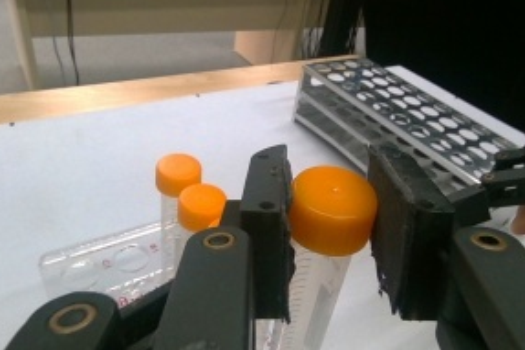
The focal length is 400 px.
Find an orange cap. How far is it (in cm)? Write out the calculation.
Position in the image: (178, 167)
Edges: (156, 175), (200, 175)
Size in pixels = 200 - 156 = 44 px
Real size ~ 1.9 cm
Distance = focal length * real size / size in pixels = 400 * 1.9 / 44 = 17.3 cm
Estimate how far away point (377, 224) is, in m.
0.099
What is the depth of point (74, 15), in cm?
137.3
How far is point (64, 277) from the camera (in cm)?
18.3
